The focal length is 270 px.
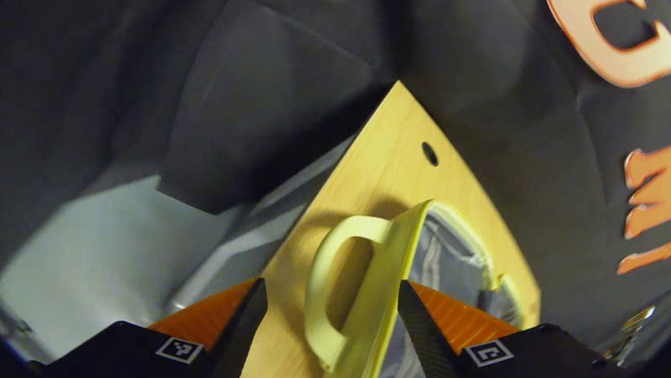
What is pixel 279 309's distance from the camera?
0.542 feet

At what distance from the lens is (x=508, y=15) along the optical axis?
290 millimetres

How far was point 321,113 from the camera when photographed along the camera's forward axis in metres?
0.593

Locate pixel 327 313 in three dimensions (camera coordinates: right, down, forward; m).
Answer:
(-0.006, 0.110, 0.185)

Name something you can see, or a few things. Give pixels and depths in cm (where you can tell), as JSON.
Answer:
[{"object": "case", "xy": [385, 344], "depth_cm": 13.5}, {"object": "pale floor", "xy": [93, 244]}]

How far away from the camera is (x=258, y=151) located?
64.4 cm

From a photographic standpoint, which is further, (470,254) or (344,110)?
(344,110)

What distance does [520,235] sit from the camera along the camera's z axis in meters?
0.668

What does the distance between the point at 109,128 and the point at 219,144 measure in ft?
0.943

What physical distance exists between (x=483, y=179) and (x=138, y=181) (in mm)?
993

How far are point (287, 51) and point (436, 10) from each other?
29.9cm

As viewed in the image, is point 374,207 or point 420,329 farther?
point 374,207

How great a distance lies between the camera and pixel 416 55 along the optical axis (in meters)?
0.443

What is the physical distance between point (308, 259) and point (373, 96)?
1.639ft

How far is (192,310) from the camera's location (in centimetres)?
9.6

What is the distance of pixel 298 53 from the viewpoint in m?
0.451

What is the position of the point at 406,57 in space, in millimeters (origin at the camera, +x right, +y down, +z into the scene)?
(144, -298, 456)

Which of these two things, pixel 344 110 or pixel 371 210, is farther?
pixel 344 110
